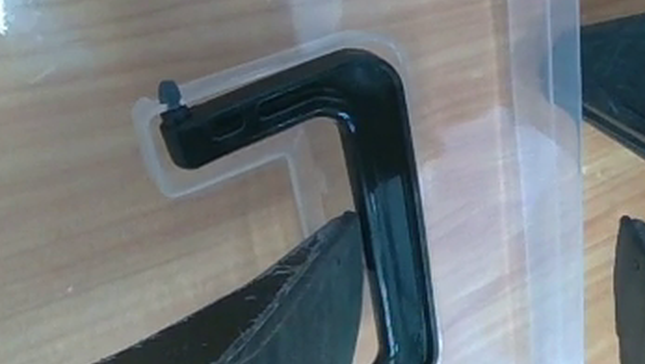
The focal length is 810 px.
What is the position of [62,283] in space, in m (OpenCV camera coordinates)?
(-0.043, 0.017, 0.148)

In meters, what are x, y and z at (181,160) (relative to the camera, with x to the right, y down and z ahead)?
(-0.023, -0.004, 0.146)

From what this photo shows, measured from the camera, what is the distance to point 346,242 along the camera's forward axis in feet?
0.443

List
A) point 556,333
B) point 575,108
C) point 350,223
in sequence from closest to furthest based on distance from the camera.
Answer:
1. point 350,223
2. point 575,108
3. point 556,333

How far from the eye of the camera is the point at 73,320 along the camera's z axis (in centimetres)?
15.1

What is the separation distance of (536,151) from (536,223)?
0.077 feet

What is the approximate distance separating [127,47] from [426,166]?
71mm

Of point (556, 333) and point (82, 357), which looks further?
point (556, 333)

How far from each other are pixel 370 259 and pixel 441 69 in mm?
44

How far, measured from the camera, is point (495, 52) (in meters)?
0.179

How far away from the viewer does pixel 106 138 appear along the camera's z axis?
142 mm

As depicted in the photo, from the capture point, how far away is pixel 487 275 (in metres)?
0.206

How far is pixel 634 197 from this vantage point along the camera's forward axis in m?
0.230

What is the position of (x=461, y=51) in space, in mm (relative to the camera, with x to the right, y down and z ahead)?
(31, -29, 174)

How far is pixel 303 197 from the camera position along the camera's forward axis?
16.7 cm

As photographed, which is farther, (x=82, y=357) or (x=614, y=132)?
(x=614, y=132)

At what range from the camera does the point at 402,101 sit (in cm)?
16.0

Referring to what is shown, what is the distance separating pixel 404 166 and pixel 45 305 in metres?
0.068

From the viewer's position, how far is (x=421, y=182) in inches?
7.15

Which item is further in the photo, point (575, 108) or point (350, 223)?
point (575, 108)

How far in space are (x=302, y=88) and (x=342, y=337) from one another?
47mm

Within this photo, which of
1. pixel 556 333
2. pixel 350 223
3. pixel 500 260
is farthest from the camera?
pixel 556 333

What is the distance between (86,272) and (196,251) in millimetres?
19
